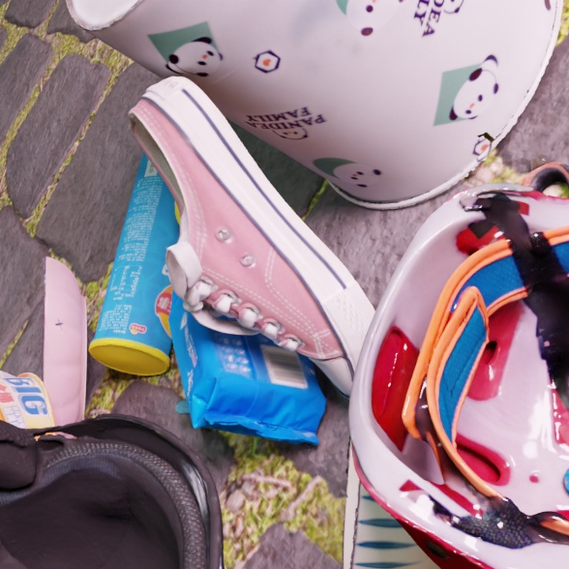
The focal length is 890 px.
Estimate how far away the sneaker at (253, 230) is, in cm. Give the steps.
Edge pixels: (129, 118), (350, 394)
Actual size parallel to the image plane ≈ 22.1 cm
Size in pixels = sqrt((350 - 129)^2 + (394 - 118)^2) = 354 px
Depth = focal length * actual size / size in pixels = 890 * 22.1 / 354 = 55.6 cm
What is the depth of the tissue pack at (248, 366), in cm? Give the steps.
Edge pixels: (170, 330), (325, 405)
Actual size parallel to the image plane ≈ 12.4 cm
Size in pixels = sqrt((325 - 170)^2 + (405 - 330)^2) = 172 px
Depth = focal length * actual size / size in pixels = 890 * 12.4 / 172 = 64.2 cm
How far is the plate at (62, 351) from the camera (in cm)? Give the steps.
Edge pixels: (65, 264), (61, 425)
Actual size parallel to the image plane ≈ 14.9 cm
Size in pixels = sqrt((65 - 61)^2 + (425 - 264)^2) = 161 px
Depth = focal length * actual size / size in pixels = 890 * 14.9 / 161 = 82.4 cm
